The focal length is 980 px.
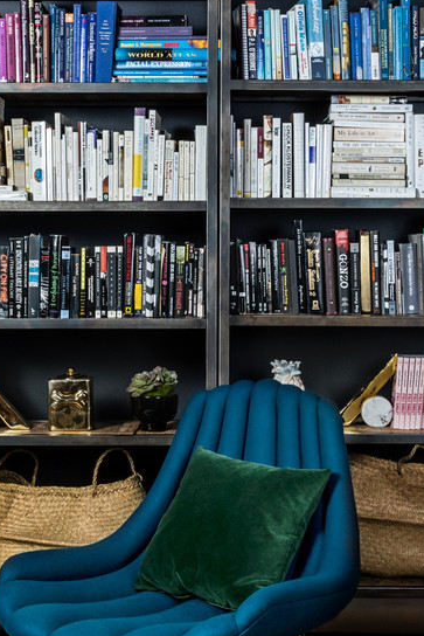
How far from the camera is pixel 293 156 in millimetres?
3136

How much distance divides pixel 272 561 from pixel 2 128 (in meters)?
1.68

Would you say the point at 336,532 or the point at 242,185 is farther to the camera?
the point at 242,185

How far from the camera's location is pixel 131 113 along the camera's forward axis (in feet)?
11.2

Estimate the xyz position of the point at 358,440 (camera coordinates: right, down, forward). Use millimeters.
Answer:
(458, 381, 3091)

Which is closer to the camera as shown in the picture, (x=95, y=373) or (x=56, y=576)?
(x=56, y=576)

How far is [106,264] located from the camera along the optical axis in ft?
10.4

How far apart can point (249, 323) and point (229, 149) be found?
21.9 inches

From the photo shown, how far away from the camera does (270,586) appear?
85.6 inches

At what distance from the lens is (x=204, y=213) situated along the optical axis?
11.0ft

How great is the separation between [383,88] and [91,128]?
3.36ft

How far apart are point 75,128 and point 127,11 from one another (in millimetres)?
477

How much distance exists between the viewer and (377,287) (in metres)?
3.17

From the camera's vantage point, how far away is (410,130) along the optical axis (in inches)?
123

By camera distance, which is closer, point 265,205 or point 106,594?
point 106,594

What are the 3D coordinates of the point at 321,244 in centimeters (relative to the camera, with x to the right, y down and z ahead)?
(35, -24, 315)

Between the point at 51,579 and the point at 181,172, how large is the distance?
1.33 m

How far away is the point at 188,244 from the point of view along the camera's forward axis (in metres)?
3.17

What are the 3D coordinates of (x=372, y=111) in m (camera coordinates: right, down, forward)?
(0.52, -0.67, 3.13)

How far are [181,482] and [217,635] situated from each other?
0.66 metres

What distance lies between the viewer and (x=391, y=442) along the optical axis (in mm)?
3148
